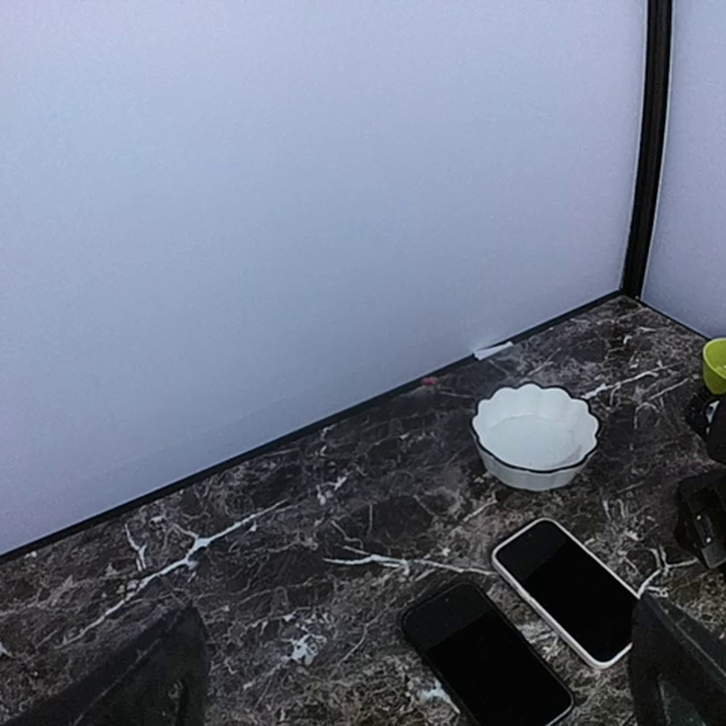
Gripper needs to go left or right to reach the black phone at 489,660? Right for the black phone at 489,660.
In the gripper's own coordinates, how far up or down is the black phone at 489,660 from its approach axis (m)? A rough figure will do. The up/down offset of the black phone at 489,660 from the tool axis, in the tool frame, is 0.27 meters down.
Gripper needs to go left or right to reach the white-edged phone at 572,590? Right for the white-edged phone at 572,590.
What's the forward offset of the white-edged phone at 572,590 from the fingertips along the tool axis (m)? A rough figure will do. Still 0.23 meters.
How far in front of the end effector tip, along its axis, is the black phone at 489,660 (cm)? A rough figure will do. About 17 centimeters along the axis.
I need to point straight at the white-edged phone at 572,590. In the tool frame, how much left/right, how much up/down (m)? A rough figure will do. You'd move 0.14 meters to the right and 0.25 meters down.
